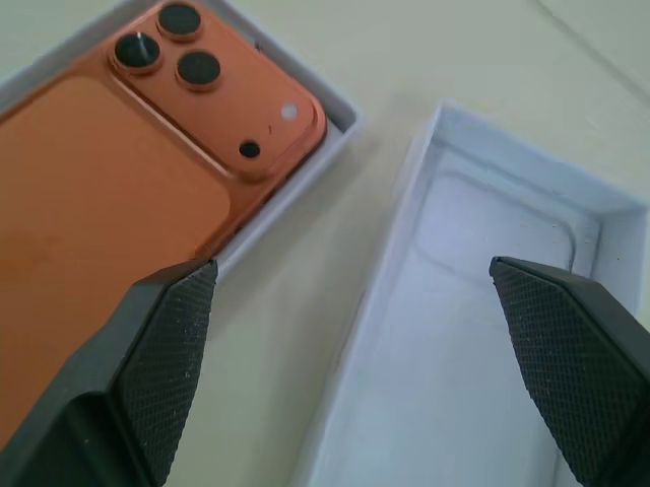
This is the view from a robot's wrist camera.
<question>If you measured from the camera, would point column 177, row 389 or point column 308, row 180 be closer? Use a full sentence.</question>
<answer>Weighing point column 177, row 389 against point column 308, row 180 for camera distance, the nearer is point column 177, row 389.</answer>
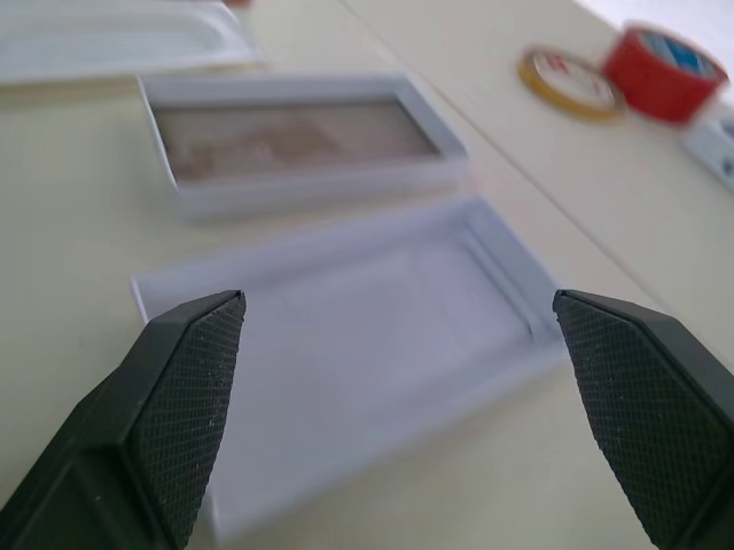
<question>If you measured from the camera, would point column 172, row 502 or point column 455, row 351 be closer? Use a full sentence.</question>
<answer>Weighing point column 172, row 502 against point column 455, row 351 for camera distance, the nearer is point column 172, row 502.</answer>
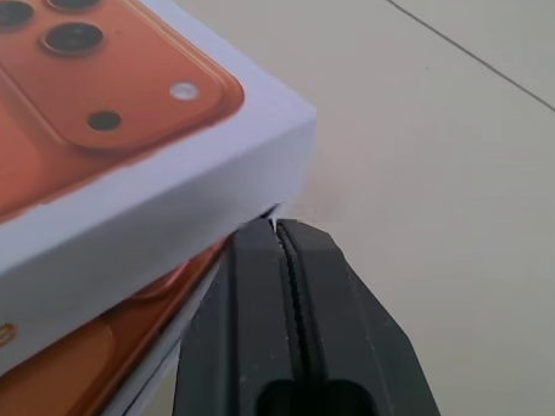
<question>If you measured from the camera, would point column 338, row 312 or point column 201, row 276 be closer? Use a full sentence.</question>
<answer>Weighing point column 338, row 312 against point column 201, row 276 for camera distance, the nearer is point column 338, row 312.</answer>
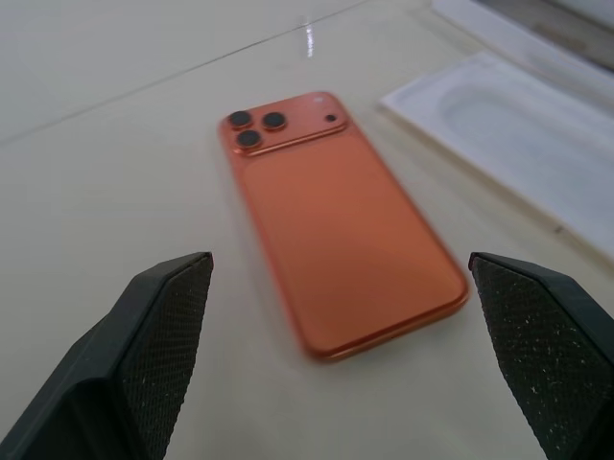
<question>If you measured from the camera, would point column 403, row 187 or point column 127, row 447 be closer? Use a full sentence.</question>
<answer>Weighing point column 403, row 187 against point column 127, row 447 for camera distance, the nearer is point column 127, row 447.</answer>
